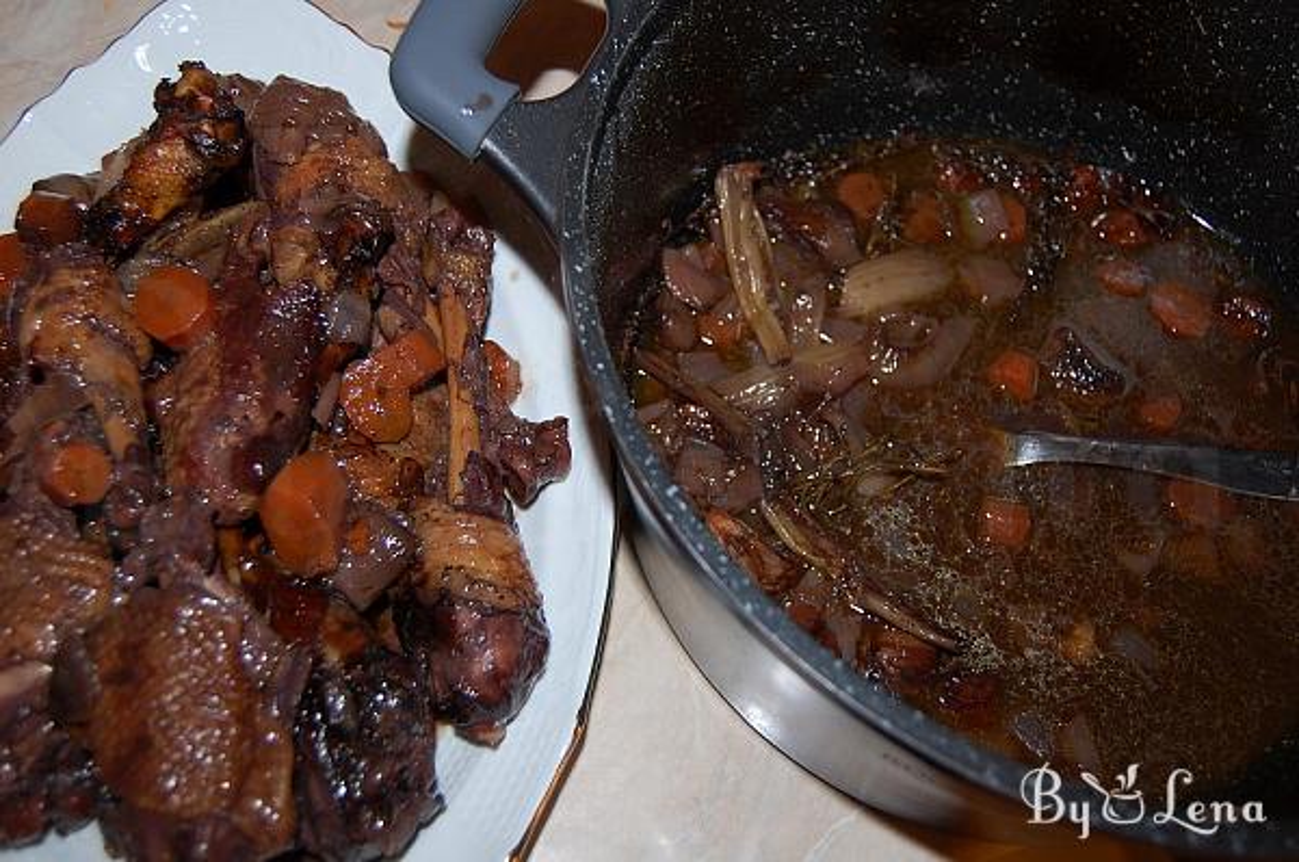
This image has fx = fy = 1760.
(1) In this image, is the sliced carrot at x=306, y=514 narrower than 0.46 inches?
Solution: no
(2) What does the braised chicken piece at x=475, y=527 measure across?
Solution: 1.8 inches
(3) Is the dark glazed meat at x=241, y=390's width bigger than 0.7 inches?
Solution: yes
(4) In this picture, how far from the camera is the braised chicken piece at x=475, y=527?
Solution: 20.3 inches
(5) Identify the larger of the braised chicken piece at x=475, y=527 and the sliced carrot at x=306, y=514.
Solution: the braised chicken piece
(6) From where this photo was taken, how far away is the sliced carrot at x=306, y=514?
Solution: 19.8 inches
